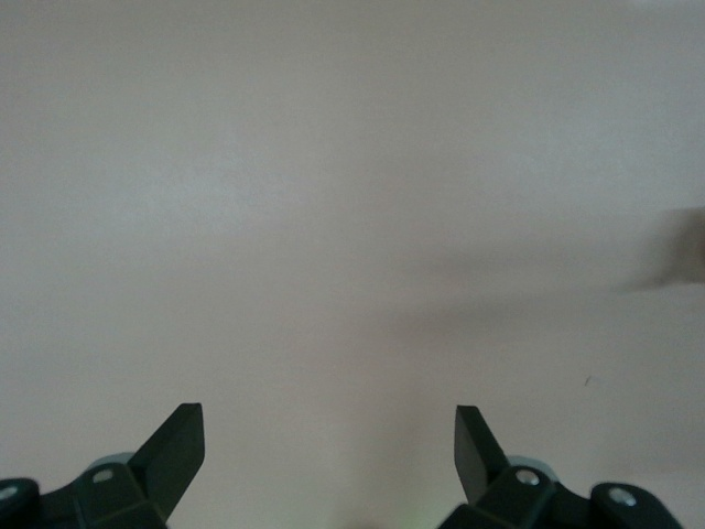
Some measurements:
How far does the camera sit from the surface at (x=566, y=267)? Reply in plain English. Depth: 667 millimeters.
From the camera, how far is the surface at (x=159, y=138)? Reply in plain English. It's about 627 millimeters away.
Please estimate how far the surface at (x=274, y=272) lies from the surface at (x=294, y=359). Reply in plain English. Just about 141 millimeters.
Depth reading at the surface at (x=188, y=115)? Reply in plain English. 624 millimeters, roughly.
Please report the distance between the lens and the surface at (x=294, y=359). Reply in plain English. Roughly 671 millimeters.
